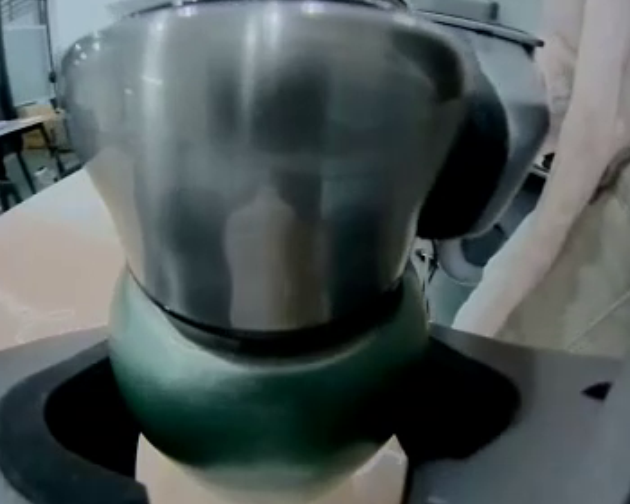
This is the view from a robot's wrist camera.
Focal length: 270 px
Input: Depth-wise, the point at column 103, row 258 or the point at column 76, row 285: which comes first?
Output: The point at column 76, row 285
Input: Where along the depth axis is the point at column 33, row 305, counting from the camera? No need to be exact.
Output: 9 in
Input: The point at column 42, row 287 closer than 4.4 in to the lens?
Output: No
Input: how about the point at column 83, row 33, is it farther than 74 in from the camera
Output: Yes
Input: Is the point at column 31, row 290 nearer than 4 in to the camera or not?
Output: No
